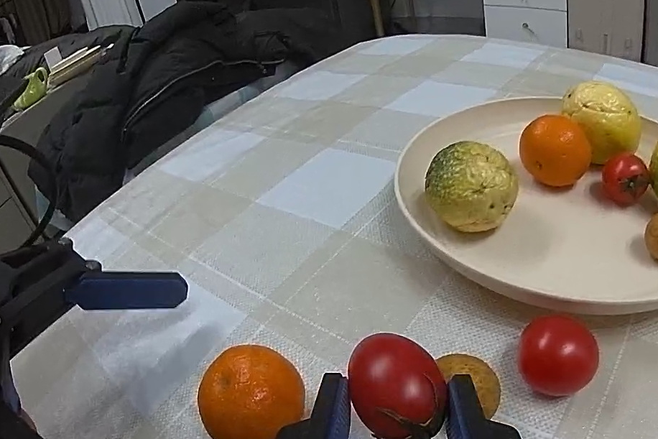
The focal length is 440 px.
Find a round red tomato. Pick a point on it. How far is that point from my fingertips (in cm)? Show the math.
Where the fingertips would meet: pixel (398, 403), depth: about 12.9 cm
Round red tomato: pixel (396, 386), depth: about 11.2 cm
Ahead = object depth - fingertip depth = 11.2 - 12.9 = -1.7 cm
Right of the fingertips: about -0.1 cm
Down from the fingertips: about -1.0 cm
Distance = sqrt(ahead^2 + right^2 + down^2) = sqrt((-1.7)^2 + (-0.1)^2 + (-1.0)^2) = 2.0 cm
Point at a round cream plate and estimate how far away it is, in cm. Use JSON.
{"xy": [568, 250], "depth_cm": 20.8}
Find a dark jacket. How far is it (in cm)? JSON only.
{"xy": [161, 72], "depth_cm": 60.0}
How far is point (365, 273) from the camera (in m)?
0.22
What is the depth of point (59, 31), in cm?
262.5
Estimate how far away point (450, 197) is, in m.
0.20
